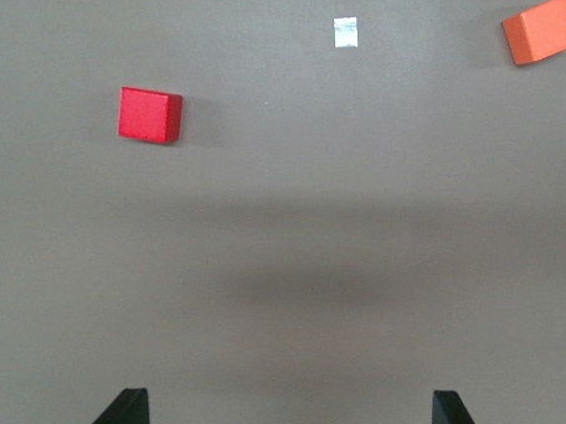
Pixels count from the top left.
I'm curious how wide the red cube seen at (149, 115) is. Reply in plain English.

60 mm or so.

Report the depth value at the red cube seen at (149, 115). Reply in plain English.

The camera is 489 mm from the red cube seen at (149, 115).

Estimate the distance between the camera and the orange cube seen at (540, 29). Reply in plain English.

Around 467 mm.

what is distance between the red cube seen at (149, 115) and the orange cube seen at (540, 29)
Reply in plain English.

Around 398 mm.

